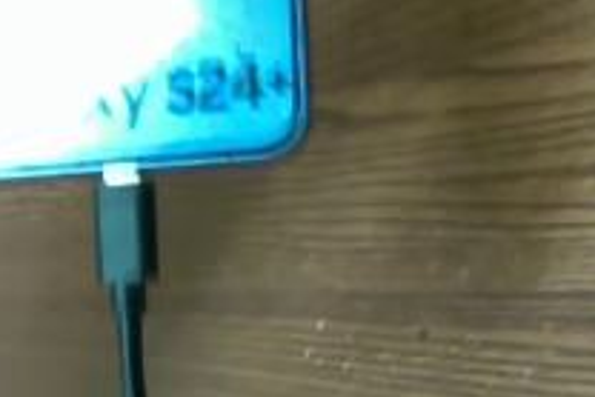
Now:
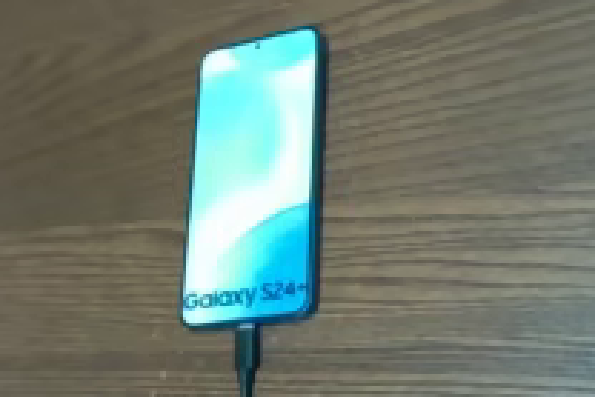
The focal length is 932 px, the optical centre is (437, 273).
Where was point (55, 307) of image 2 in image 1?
[201, 227]
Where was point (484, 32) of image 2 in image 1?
out of view
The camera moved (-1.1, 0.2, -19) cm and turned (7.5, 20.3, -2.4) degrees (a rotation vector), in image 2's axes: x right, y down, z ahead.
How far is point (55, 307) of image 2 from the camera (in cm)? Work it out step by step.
Match in image 1: (201, 227)
Lens distortion: small
With the camera's turn undone = (201, 227) rotated by (-7.5, -20.3, 2.4) degrees = (-205, 334)
Shift in x = -205 - 55 = -260 px
Pixels from centre = -205 - 437 = -642 px
Depth = (focal length × move right - pixels from centre × move ahead) / shift = (932 × (-1.1) - (-642) × (-19)) / (-260) = (-1025.2 - 12198) / (-260) = -13223.2 / (-260) = 50.9 cm
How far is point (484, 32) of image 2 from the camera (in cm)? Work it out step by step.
Match in image 1: out of view, so can't triangulate
Depth by eye ≈ 45.7 cm
